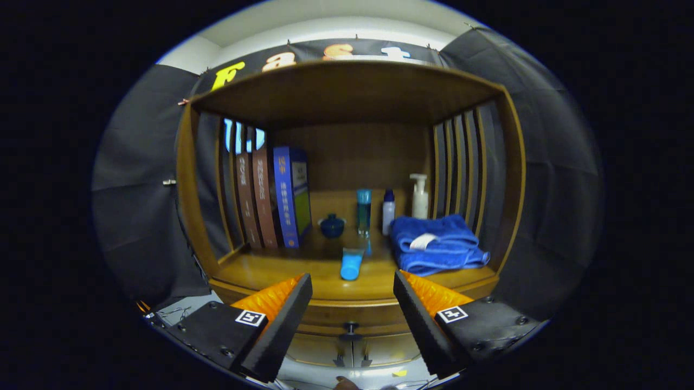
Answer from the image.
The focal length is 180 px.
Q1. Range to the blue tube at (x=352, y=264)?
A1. 0.307 m

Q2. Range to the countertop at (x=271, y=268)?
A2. 0.306 m

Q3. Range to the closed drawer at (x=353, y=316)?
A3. 0.212 m

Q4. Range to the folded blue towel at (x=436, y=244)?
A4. 0.285 m

